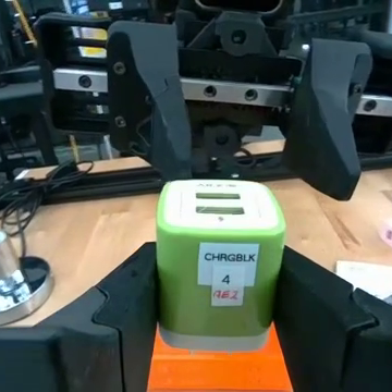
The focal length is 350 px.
Input: Which is nearer in depth, the green charger block at pixel (220, 262) or pixel (170, 38)? Reply in plain English.
Output: The green charger block at pixel (220, 262), by the look of it.
Input: Verify: pixel (365, 109) has smaller depth from the camera than pixel (205, 293).
Output: No
Input: From the camera, how far is pixel (22, 207)? Give it in cm. Reply in plain English.
Output: I'd estimate 58.2 cm.
Input: Please determine how far apart the green charger block at pixel (220, 262) and pixel (13, 215) are. Give it in cm. Reply in plain English.
Output: It comes to 58.1 cm.
Input: From the camera, how far is pixel (275, 177)? Give it in cm. Reply in plain English.
Output: Estimated at 58.7 cm.
Input: What's the range from the camera to pixel (13, 215)? Give it in cm. Reply in plain English.
Output: Somewhere near 57.7 cm.
Input: How much distance separates the camera from pixel (148, 235)? Give it in cm. Reply in plain English.
Output: About 48.8 cm from the camera.
